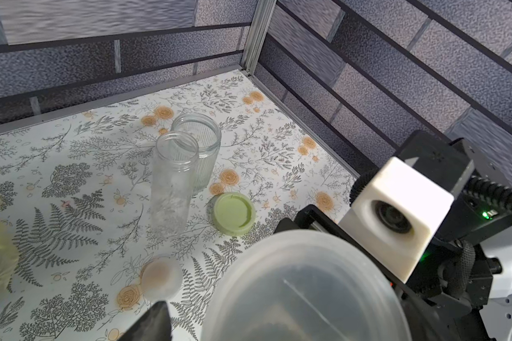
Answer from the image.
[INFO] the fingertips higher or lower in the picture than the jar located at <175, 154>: lower
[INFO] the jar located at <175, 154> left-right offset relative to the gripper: left by 134 millimetres
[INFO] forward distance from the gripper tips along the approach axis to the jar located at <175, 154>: 248 millimetres
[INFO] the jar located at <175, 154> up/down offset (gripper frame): down by 70 millimetres
